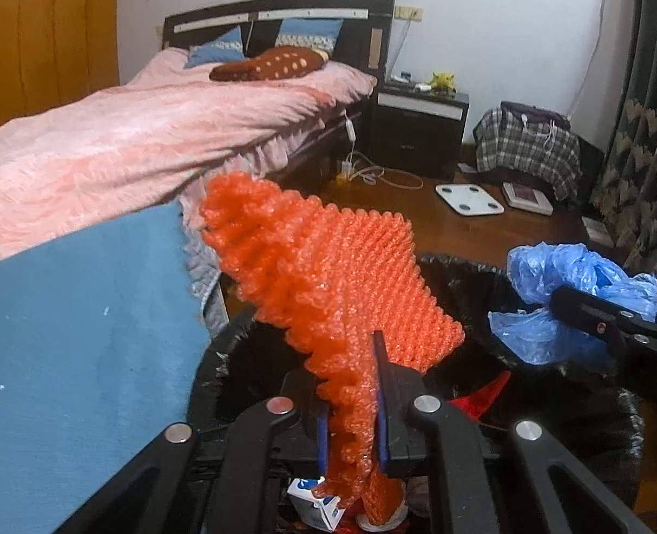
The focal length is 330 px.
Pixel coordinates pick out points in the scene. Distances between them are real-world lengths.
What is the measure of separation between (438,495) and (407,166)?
71.85 inches

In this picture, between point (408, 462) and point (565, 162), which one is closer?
point (408, 462)

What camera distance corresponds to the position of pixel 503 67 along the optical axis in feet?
4.832

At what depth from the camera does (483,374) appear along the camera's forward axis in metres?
0.319

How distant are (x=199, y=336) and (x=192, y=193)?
0.597 m

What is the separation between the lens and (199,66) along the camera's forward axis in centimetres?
168.2

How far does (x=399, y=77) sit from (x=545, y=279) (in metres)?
1.988

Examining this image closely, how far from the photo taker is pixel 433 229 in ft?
4.321

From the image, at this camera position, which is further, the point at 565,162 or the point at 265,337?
the point at 565,162

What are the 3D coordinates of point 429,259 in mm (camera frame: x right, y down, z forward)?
(100, -7, 319)

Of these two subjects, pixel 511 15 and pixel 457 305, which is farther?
pixel 511 15

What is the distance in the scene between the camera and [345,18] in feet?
5.231

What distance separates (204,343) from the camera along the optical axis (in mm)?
274

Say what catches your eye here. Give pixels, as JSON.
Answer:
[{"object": "orange foam net", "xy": [335, 286]}, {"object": "blue table", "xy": [53, 374]}]

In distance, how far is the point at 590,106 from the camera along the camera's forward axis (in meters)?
1.344

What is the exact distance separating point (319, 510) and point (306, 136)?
1247 millimetres

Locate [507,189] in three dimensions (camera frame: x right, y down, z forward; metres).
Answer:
(0.970, -0.417, 1.584)

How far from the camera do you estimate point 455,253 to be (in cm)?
119.4
